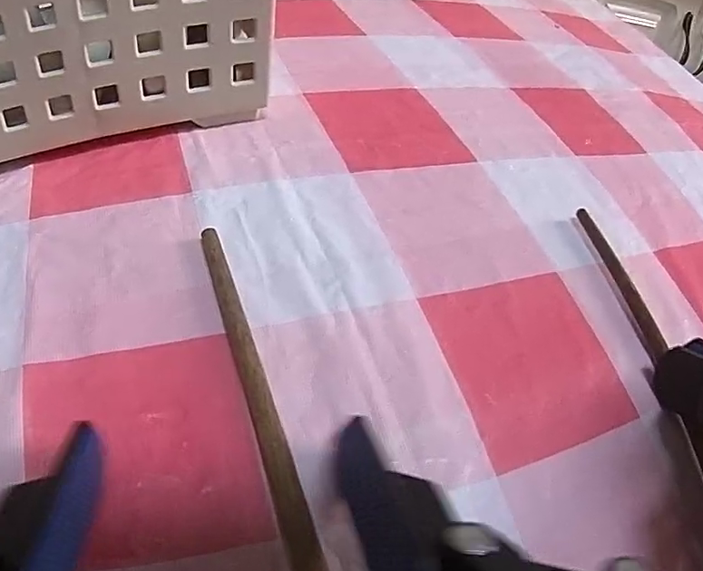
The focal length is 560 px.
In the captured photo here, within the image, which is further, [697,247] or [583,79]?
[583,79]

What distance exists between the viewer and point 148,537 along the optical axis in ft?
0.36

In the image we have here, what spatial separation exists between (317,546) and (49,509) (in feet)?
0.20

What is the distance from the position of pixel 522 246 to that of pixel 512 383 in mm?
57

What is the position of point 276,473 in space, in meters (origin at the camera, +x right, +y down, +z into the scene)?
(-0.016, 0.044, 0.125)

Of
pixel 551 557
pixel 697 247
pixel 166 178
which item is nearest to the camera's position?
pixel 551 557

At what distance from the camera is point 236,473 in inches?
4.85

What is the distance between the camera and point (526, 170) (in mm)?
223

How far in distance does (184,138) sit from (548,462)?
0.549 ft

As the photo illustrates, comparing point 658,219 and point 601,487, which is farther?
point 658,219

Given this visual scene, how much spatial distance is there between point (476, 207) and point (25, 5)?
0.17 m

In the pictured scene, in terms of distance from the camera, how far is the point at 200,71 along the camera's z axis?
0.19 metres

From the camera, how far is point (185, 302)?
0.15 meters

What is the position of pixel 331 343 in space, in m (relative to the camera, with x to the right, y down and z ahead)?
(-0.005, 0.016, 0.151)

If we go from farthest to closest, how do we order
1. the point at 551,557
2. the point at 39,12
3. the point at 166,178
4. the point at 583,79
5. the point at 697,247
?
the point at 583,79
the point at 697,247
the point at 166,178
the point at 39,12
the point at 551,557

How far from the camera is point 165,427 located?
0.416 ft

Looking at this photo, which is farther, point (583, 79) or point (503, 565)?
point (583, 79)

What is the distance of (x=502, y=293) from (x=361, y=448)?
0.08 meters

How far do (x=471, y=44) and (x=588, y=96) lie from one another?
7.4 centimetres

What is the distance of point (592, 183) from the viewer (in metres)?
0.23

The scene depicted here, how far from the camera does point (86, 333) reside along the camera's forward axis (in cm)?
14.0

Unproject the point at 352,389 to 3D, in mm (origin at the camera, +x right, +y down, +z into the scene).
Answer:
(1, 27, 143)

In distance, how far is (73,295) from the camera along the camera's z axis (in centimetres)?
14.7
